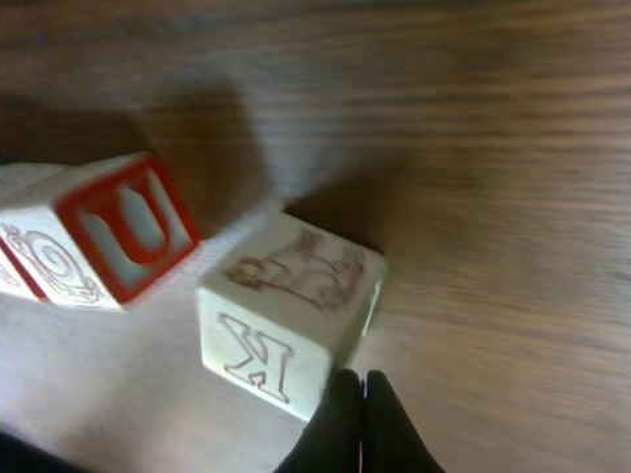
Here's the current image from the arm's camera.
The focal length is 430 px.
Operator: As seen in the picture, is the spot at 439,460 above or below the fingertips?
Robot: Below.
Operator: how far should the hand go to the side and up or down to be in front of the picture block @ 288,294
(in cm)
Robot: 1.4 centimeters left, 2.3 centimeters up.
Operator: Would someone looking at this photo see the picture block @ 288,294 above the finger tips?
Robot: Yes.
